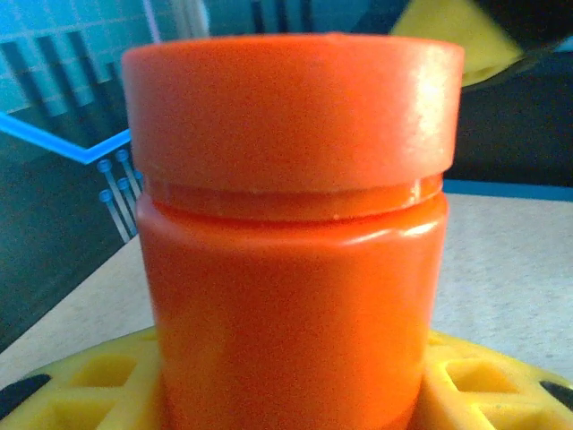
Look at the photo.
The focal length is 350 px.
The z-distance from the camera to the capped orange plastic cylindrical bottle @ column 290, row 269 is 4.5cm.
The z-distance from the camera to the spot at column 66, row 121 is 44.3cm.
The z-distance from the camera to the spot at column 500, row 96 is 52.3cm.
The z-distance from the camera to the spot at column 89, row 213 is 48.4cm.
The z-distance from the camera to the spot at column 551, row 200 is 51.7cm.
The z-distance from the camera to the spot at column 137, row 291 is 45.5cm.
